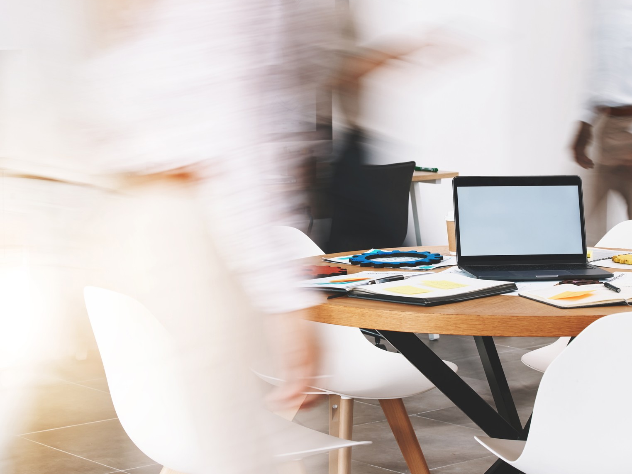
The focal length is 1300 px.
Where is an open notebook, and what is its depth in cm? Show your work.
Location: (433, 289)
Edge pixels: (348, 294), (516, 286)
Span in pixels = √((516 − 348)² + (294 − 286)²) = 168 px
Physical span ≈ 35.9 cm
Distance = focal length × physical span ÷ span in pixels = 1300 × 35.9 ÷ 168 = 277.8 cm
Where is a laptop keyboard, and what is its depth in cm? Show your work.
Location: (535, 267)
Edge pixels: (471, 267), (594, 267)
Span in pixels = 594 − 471 = 123 px
Physical span ≈ 28.7 cm
Distance = focal length × physical span ÷ span in pixels = 1300 × 28.7 ÷ 123 = 303.3 cm
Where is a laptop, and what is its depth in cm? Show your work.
Location: (522, 228)
Edge pixels: (455, 211), (611, 273)
Span in pixels = √((611 − 455)² + (273 − 211)²) = 168 px
Physical span ≈ 39.6 cm
Distance = focal length × physical span ÷ span in pixels = 1300 × 39.6 ÷ 168 = 306.4 cm
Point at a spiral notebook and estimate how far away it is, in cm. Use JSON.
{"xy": [599, 296], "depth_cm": 278.0}
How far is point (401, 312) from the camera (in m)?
2.67
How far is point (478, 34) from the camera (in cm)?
147.2
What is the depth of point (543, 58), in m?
1.58
